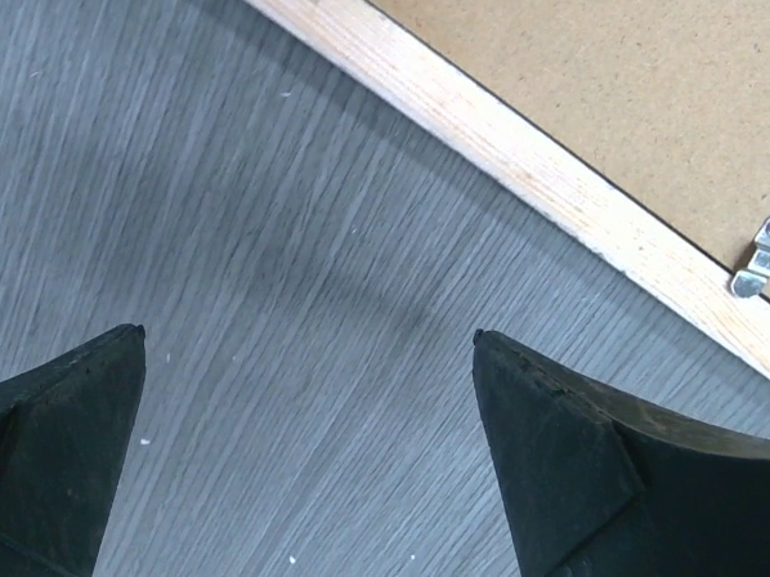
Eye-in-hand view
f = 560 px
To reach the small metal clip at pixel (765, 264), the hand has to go right.
